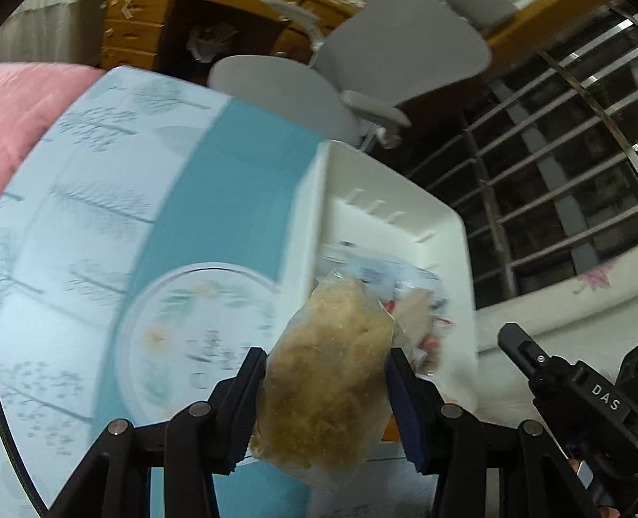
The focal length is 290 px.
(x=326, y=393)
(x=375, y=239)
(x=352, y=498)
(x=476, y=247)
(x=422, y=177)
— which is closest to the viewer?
(x=326, y=393)

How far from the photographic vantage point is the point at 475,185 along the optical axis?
67.2 cm

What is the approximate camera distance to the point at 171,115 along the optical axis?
33.4cm

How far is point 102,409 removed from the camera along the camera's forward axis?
0.583 ft

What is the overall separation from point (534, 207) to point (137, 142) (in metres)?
0.730

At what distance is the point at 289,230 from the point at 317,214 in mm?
93

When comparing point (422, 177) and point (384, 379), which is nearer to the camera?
point (384, 379)

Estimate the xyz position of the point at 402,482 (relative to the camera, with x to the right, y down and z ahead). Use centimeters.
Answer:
(11.3, 29.6, 28.8)

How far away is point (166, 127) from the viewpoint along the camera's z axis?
0.322m

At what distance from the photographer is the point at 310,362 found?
10.2cm

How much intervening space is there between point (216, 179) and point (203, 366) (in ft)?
0.716

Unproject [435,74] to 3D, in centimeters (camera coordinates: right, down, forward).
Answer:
(31.3, -51.4, 62.9)

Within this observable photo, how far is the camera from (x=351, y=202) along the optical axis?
41.7 centimetres

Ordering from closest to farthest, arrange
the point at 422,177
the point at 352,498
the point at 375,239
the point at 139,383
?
1. the point at 139,383
2. the point at 352,498
3. the point at 375,239
4. the point at 422,177

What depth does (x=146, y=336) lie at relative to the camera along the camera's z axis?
0.228 metres

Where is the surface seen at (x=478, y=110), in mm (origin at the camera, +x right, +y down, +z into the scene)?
(493, -477, 716)

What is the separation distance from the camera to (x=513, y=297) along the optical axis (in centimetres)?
49.1

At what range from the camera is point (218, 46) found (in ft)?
3.680

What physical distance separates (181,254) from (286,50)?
1.056 meters

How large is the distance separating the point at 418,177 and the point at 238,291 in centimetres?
80.6

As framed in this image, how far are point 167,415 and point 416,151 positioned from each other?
1043mm

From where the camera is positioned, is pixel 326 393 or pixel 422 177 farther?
pixel 422 177

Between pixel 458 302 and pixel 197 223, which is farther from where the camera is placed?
pixel 458 302
